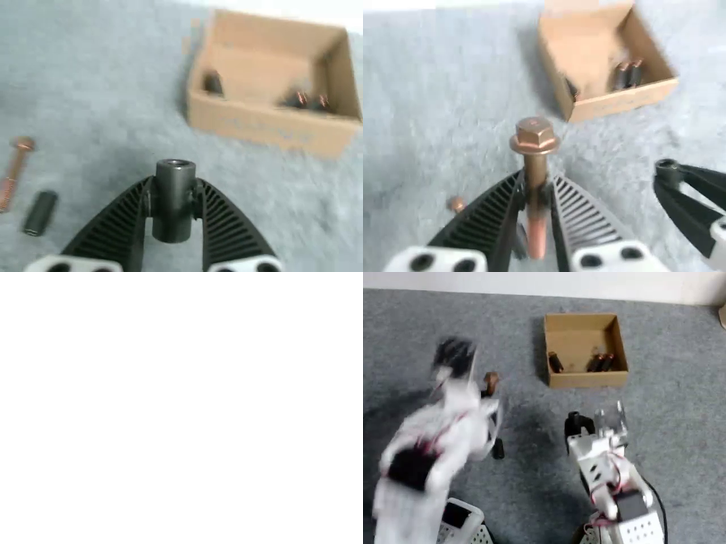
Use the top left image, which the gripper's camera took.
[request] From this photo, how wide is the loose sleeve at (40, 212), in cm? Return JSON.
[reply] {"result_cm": 1.7}
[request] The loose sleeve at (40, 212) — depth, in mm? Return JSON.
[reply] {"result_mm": 211}
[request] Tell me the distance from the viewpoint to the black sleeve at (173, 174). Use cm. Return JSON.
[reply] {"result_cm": 11.0}
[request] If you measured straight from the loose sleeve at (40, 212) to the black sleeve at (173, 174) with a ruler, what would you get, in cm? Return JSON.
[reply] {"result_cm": 16.0}
